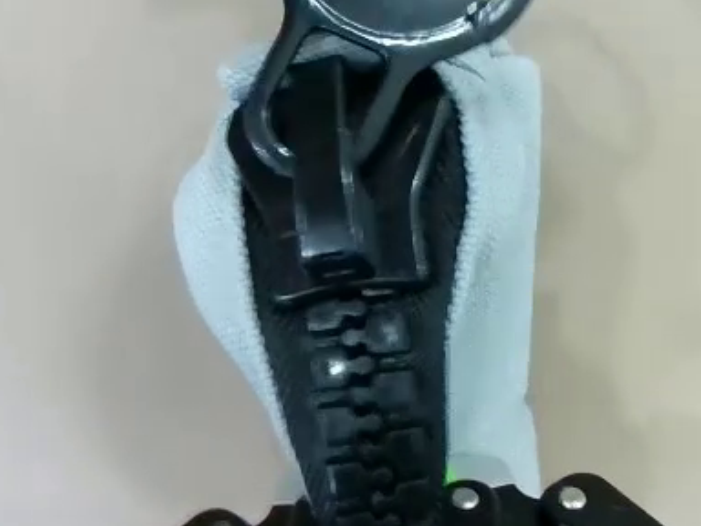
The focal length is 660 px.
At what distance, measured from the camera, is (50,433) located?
206 mm

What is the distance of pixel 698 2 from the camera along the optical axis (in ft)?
0.506

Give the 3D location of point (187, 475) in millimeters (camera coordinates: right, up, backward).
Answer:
(-54, -72, -211)

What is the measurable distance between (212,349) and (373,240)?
0.115m

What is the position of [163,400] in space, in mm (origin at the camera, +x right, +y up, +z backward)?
(-58, -44, -200)

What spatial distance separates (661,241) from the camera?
0.589 feet

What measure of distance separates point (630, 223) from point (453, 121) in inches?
3.96

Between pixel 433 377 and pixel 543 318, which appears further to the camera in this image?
pixel 543 318

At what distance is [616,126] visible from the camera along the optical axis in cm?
16.8

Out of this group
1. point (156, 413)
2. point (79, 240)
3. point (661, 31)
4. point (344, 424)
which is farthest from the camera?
point (156, 413)

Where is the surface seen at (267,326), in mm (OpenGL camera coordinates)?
(-12, -9, -94)

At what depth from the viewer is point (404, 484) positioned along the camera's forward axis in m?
0.090

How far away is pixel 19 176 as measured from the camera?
0.567 feet

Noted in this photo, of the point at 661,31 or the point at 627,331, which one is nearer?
the point at 661,31

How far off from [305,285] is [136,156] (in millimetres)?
102

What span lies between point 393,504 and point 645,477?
6.43 inches

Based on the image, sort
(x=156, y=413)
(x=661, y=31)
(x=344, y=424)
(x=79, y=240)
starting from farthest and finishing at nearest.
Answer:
1. (x=156, y=413)
2. (x=79, y=240)
3. (x=661, y=31)
4. (x=344, y=424)

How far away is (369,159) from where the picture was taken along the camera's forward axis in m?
0.097

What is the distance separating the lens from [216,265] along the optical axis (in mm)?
102

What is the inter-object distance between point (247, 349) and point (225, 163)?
0.097 feet

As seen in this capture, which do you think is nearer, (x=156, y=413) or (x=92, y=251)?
(x=92, y=251)

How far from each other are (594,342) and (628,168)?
0.054 metres

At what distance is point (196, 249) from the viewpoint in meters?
0.104
